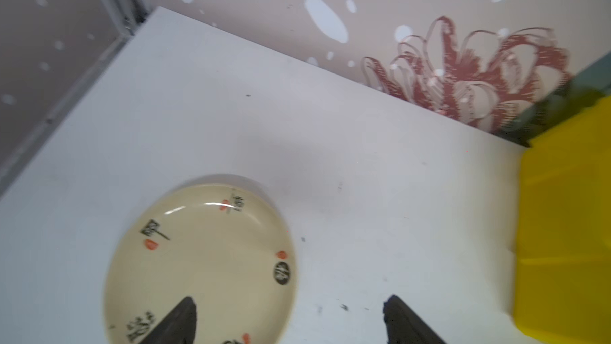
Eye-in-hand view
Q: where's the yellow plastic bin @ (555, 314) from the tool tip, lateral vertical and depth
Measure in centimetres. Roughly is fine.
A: Right by 23cm / down by 10cm / forward by 6cm
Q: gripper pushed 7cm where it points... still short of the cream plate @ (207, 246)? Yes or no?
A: Yes
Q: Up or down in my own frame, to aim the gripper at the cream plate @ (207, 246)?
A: Down
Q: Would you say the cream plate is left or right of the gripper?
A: Left
